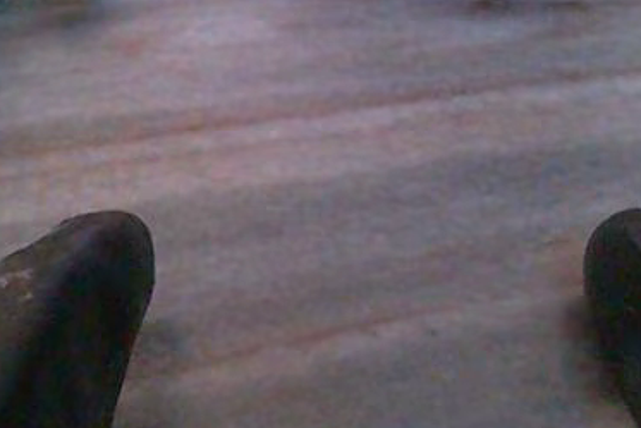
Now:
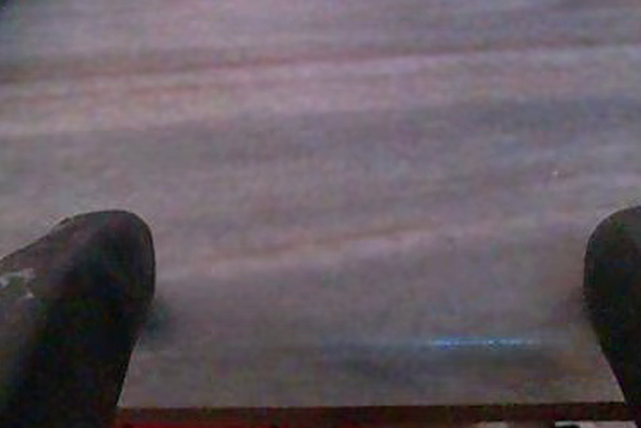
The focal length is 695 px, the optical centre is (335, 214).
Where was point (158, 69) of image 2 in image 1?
[117, 138]
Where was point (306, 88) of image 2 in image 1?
[278, 150]
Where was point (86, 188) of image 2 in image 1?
hidden
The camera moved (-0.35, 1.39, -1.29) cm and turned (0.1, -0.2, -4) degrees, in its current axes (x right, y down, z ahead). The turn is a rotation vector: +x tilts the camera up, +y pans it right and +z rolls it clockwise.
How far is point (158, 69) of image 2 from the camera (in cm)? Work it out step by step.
Same point in image 1: (117, 138)
Lens distortion: small
With the camera's turn undone = (117, 138) rotated by (-0.1, 0.2, 4) degrees = (125, 124)
Disparity in y = 124 − 69 = 55 px
Pixels from centre = 124 − 214 = -90 px
Depth = (focal length × move down − pixels from centre × move ahead) / disparity = (695 × 1.39 − (-90) × (-1.29)) / 55 = (966.05 − 116.1) / 55 = 849.95 / 55 = 15.5 cm
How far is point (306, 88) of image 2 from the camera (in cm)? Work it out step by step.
Same point in image 1: (278, 150)
Lens distortion: small
With the camera's turn undone = (278, 150) rotated by (-0.1, 0.2, 4) degrees = (285, 148)
Disparity in y = 148 − 88 = 60 px
Pixels from centre = 148 − 214 = -66 px
Depth = (focal length × move down − pixels from centre × move ahead) / disparity = (695 × 1.39 − (-66) × (-1.29)) / 60 = (966.05 − 85.14) / 60 = 880.91 / 60 = 14.7 cm
